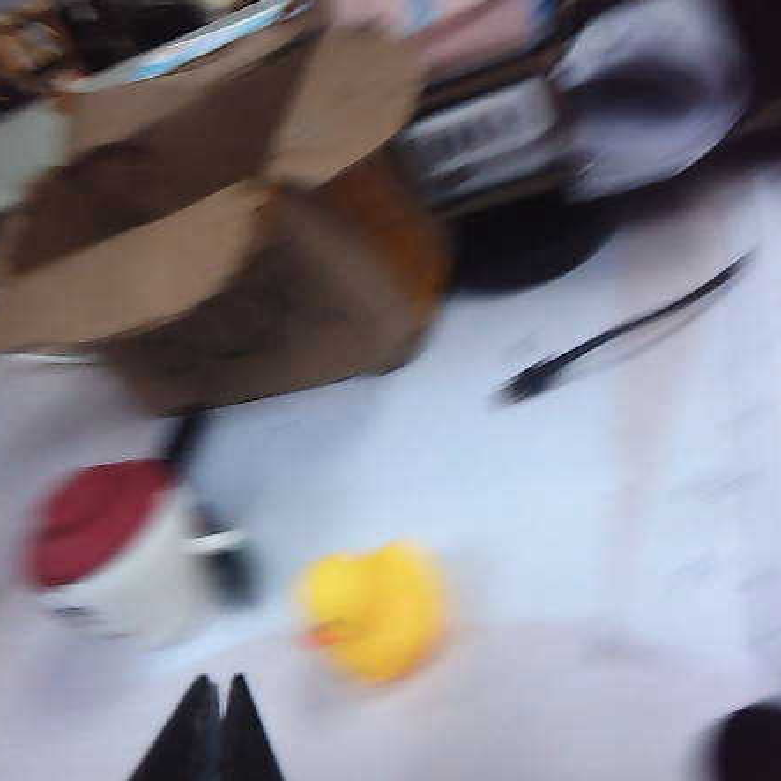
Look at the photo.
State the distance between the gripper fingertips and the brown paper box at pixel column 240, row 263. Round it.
about 10 inches
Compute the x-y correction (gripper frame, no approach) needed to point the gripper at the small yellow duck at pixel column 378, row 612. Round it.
right 1 inch, then down 5 inches
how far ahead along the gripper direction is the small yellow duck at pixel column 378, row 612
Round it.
about 5 inches
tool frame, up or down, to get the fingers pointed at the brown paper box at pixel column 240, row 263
down
